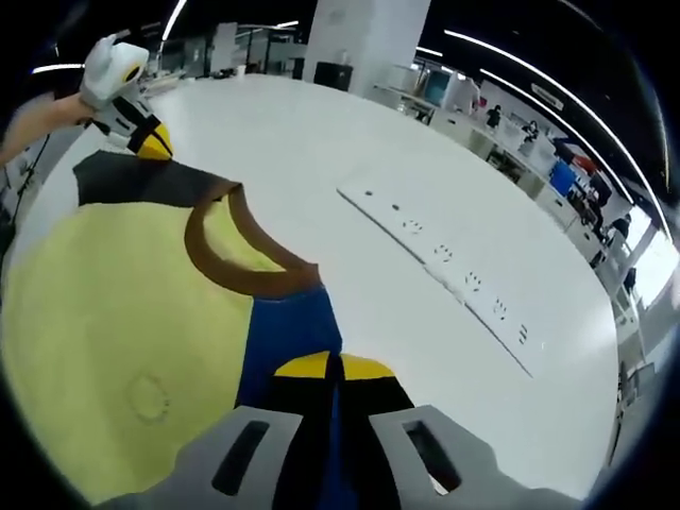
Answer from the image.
Relative to the camera, the point at (209,242) sits at a depth of 159 mm.
The distance between the lens and the point at (187,398) is 85 mm.
The depth of the point at (207,129) is 320 mm.
The distance from the point at (209,242) to the point at (187,398) is 118 mm.
Relative to the camera, the point at (393,361) sits at a depth of 131 mm.
By my estimate, the point at (264,275) is 151 mm from the camera.
